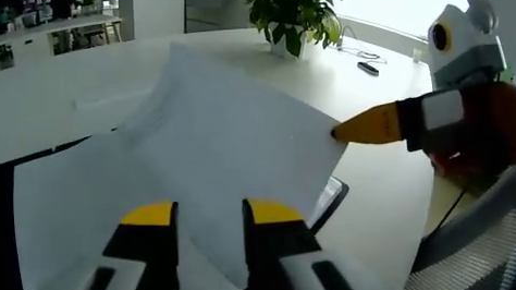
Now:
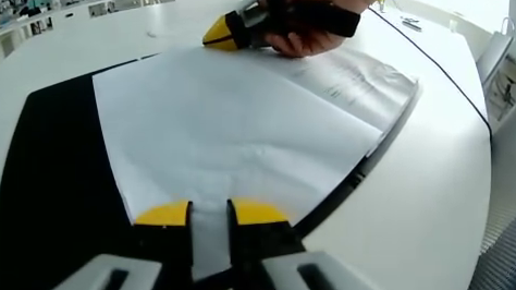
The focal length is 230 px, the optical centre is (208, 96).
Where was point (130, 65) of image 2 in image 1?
[44, 157]
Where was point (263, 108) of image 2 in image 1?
hidden
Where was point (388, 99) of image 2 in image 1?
hidden
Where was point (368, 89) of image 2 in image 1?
hidden
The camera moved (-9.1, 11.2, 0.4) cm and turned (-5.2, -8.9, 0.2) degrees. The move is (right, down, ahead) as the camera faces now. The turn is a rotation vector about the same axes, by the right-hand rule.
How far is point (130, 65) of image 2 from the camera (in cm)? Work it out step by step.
Same point in image 1: (44, 157)
Lens distortion: too large to triangulate
Depth by eye: about 31.6 cm
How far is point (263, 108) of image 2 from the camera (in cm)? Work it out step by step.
Same point in image 1: hidden, so can't triangulate
Depth by eye: about 19.5 cm
